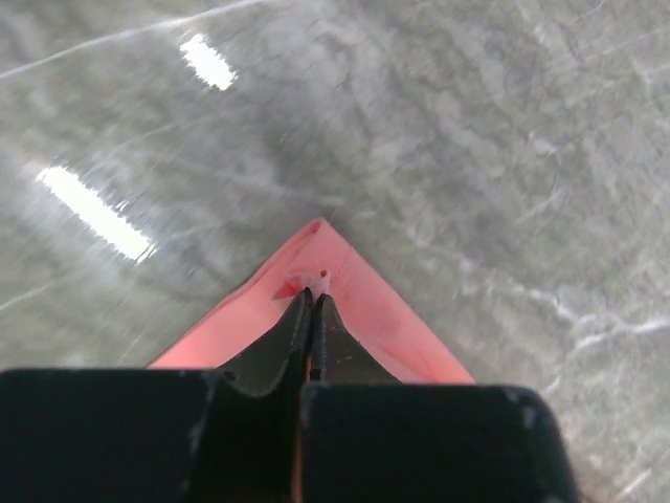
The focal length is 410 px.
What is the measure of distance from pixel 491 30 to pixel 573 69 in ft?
0.148

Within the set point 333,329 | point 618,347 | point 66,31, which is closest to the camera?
point 333,329

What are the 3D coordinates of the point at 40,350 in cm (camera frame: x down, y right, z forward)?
(4.1, -12.6, 17.4)

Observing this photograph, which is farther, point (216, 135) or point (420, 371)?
point (420, 371)

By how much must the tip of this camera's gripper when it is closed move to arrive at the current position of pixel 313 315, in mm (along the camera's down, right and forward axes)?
(1, 0, -25)

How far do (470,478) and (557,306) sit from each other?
0.744ft

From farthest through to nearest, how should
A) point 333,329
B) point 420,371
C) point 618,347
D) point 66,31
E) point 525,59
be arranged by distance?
1. point 618,347
2. point 420,371
3. point 525,59
4. point 66,31
5. point 333,329

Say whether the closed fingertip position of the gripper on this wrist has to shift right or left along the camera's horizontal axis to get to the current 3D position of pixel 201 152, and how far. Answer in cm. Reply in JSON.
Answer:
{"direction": "left", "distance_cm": 4.7}

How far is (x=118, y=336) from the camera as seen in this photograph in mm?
179

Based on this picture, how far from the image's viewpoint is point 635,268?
0.228m

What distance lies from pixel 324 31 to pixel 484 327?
0.535 feet

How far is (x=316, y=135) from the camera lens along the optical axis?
0.170 metres

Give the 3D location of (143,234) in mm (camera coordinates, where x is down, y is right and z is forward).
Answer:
(-8, -78, 168)

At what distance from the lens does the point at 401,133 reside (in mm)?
177

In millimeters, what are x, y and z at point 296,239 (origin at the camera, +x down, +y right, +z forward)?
(-6, -16, 182)

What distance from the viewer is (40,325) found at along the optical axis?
0.560ft

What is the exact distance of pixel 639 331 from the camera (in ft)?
0.801

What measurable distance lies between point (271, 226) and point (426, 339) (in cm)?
10.0

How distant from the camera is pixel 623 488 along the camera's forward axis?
29.0 centimetres

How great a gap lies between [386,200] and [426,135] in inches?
1.30

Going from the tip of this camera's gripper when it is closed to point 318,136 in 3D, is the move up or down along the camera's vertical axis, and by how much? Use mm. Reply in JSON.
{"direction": "up", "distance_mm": 66}

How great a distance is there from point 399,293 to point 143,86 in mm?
141

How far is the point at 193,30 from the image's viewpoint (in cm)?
14.9

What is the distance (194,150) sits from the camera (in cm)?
16.2

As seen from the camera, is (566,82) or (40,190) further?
(566,82)

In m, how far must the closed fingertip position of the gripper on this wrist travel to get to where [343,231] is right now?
0.047

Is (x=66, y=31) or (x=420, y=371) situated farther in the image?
(x=420, y=371)
